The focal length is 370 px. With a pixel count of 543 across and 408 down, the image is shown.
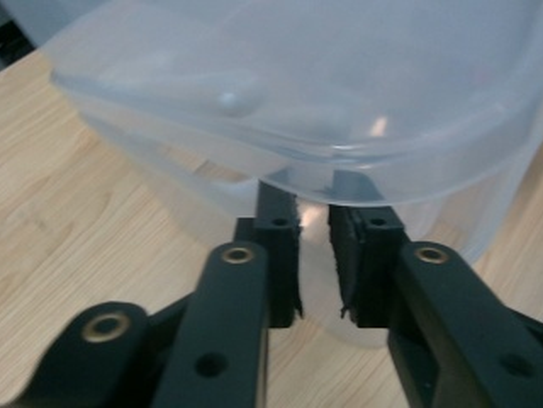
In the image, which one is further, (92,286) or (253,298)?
(92,286)

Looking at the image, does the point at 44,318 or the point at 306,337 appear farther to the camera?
the point at 44,318

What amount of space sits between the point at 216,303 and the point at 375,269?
38mm

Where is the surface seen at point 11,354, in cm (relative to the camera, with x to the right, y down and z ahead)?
(-15.1, 8.7, 21.8)

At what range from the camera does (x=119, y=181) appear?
0.918 feet

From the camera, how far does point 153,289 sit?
22.5 cm

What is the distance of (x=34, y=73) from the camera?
38.2 cm

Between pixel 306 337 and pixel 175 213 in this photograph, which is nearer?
pixel 306 337

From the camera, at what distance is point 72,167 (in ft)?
0.971

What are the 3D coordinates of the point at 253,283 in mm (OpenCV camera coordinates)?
(-3, 15, 69)

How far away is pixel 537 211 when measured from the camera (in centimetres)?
21.2

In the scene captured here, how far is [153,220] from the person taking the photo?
254 mm

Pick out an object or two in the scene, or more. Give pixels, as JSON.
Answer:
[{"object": "box", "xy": [307, 77]}]

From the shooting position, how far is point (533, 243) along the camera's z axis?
20.2 cm

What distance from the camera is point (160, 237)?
0.245 meters

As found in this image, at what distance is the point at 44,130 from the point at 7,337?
7.17 inches

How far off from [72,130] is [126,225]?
0.411 feet

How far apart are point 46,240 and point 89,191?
0.146 feet
